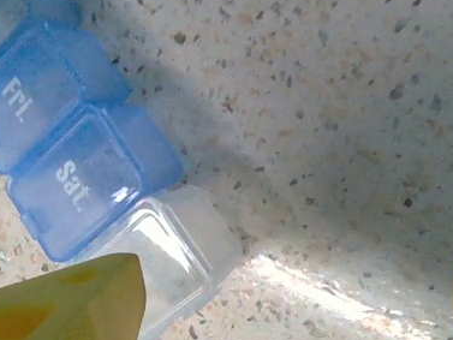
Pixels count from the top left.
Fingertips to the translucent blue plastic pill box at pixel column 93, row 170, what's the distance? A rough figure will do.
6 cm
